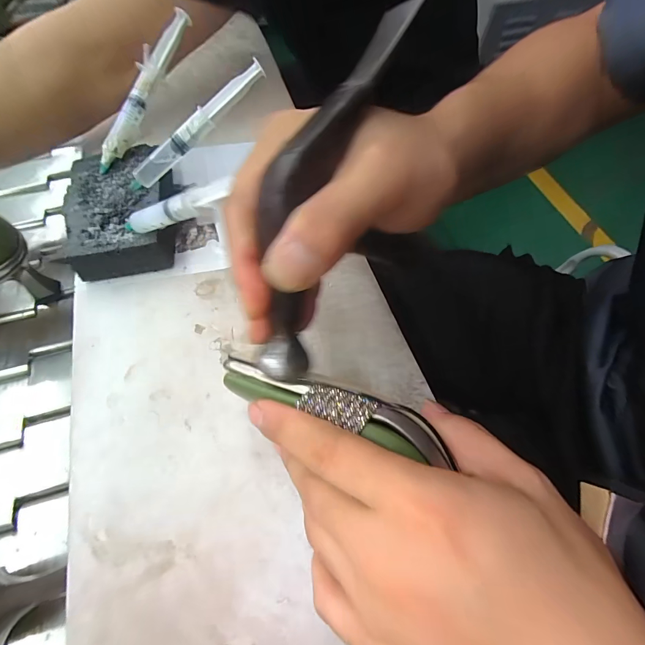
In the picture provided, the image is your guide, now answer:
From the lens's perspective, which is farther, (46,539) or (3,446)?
(3,446)

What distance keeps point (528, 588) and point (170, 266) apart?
1.006 feet

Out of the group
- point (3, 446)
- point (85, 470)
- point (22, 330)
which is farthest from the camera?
point (22, 330)

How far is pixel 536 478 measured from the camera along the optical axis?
0.139 m

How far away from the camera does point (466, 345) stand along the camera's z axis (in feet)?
1.653

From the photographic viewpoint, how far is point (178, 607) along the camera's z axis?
19.1 centimetres

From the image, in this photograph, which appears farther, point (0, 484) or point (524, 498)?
point (0, 484)

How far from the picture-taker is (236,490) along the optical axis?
0.222 m

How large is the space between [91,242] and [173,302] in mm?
78

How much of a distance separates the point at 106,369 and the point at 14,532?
0.138 meters

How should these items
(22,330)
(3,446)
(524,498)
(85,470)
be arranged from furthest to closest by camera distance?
1. (22,330)
2. (3,446)
3. (85,470)
4. (524,498)

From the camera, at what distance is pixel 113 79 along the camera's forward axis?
34.3 centimetres

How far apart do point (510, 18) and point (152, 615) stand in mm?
1508

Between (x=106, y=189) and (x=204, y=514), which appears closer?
(x=204, y=514)

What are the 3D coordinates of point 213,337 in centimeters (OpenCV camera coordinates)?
(-8.7, 1.2, 27.3)

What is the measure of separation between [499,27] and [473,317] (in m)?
1.069

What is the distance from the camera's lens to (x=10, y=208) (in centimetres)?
41.2

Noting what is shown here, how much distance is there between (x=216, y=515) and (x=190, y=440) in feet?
0.167

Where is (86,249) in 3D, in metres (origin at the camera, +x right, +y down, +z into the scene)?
(-0.186, -0.058, 0.271)

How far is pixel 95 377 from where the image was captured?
255mm

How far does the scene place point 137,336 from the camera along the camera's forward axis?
0.889 feet

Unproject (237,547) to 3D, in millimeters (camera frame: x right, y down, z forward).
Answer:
(-51, 135, 206)

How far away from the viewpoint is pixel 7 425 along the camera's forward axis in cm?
29.3
